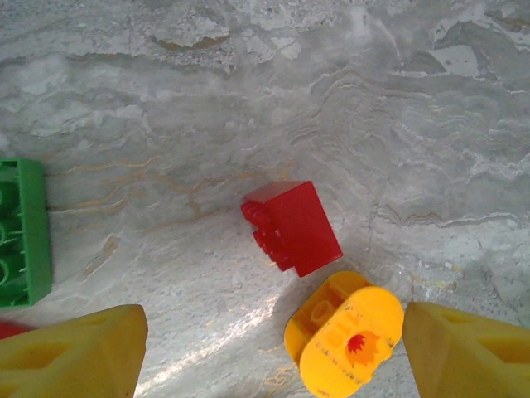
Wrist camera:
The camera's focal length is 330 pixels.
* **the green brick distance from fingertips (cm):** 11.6
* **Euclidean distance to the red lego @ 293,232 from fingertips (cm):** 3.5
